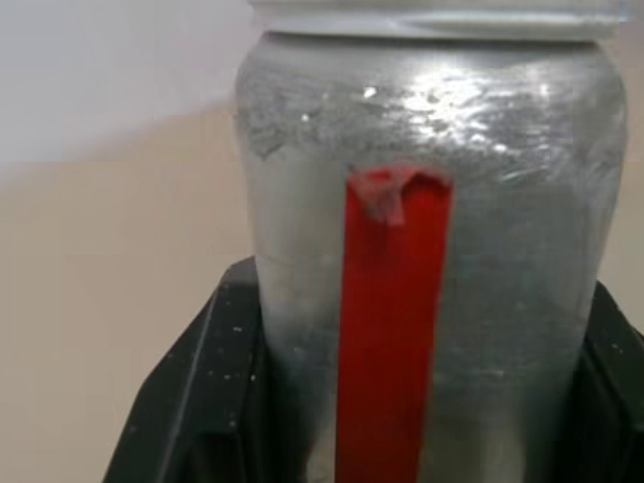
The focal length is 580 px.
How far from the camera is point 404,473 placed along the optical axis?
6.5cm

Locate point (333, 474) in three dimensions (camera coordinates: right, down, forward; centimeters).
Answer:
(0.1, 2.8, 6.9)

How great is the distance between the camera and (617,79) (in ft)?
0.20

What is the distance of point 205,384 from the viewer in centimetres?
6.3

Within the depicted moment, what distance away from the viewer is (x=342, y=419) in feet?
0.21

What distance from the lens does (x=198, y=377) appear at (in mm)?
65

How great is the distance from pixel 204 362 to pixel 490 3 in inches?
1.92

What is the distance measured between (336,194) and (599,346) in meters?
0.04

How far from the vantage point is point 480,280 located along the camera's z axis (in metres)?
0.06

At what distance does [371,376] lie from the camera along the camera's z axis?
6.0 cm

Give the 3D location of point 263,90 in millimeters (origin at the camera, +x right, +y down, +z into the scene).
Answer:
(-6, -16, 62)

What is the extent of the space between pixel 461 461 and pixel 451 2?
0.163ft

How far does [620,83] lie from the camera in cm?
6.3

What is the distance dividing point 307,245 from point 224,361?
1.7 centimetres

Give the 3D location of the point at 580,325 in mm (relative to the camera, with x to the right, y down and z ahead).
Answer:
(30, 10, 65)

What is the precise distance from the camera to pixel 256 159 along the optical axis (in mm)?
64
